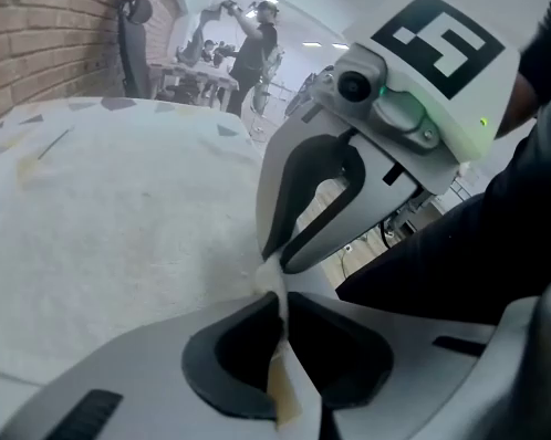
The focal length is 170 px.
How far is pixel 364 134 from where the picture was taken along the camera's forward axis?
98 mm

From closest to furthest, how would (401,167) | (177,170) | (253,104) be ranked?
(401,167) < (177,170) < (253,104)

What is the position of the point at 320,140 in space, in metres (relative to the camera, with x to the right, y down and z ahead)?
(0.033, -0.058, 0.111)

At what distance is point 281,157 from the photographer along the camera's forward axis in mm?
117

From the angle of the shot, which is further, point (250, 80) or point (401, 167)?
point (250, 80)

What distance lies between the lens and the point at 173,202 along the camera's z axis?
0.141 meters

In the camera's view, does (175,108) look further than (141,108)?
Yes

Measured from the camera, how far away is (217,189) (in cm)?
17.6

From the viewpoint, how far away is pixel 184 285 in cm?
10.1

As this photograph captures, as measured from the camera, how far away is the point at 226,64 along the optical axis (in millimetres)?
1247

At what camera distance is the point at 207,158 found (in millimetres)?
207

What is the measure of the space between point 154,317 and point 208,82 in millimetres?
1499

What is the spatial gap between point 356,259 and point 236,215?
4.974 feet

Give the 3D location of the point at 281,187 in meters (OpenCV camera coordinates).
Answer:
(0.004, -0.024, 0.118)

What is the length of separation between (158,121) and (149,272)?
27.2 cm

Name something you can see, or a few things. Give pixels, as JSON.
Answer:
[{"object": "towel", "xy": [96, 226]}]

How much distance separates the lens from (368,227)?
0.101 m

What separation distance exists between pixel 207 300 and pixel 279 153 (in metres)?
0.115
